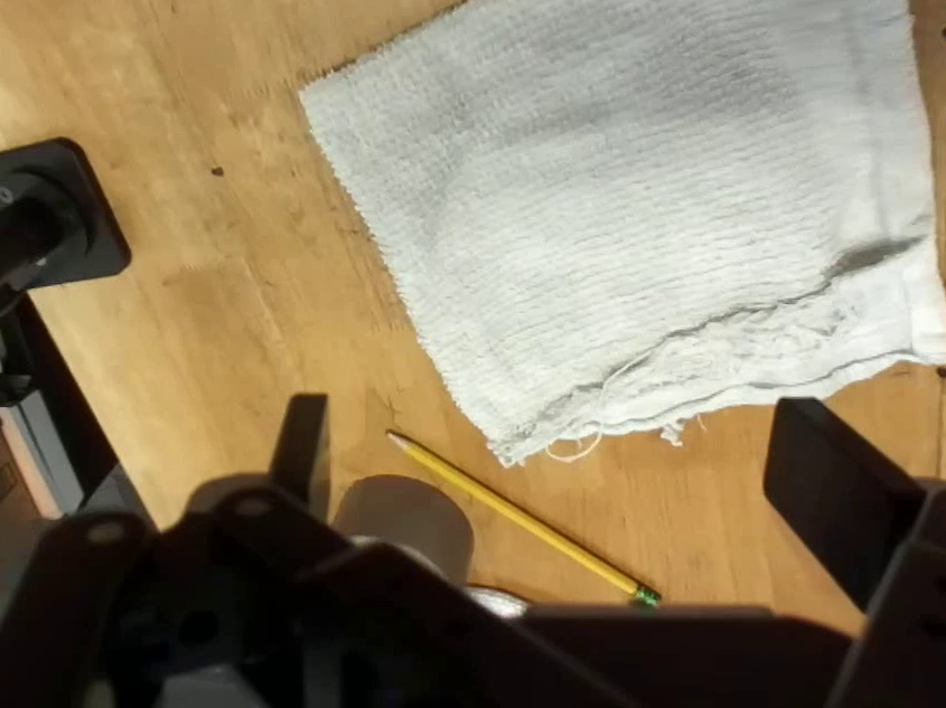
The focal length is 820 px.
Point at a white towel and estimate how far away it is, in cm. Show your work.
Pixel: (629, 147)
Endpoints: (381, 251), (920, 100)
Size in pixels = sqrt((920 - 381)^2 + (251 - 100)^2) = 560 px
Actual size ≈ 21.9 cm
Depth = focal length * actual size / size in pixels = 820 * 21.9 / 560 = 32.1 cm
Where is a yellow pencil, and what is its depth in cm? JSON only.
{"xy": [424, 458], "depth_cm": 44.8}
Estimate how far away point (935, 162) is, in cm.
30.9
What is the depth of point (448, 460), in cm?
45.2
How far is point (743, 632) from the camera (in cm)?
9.3
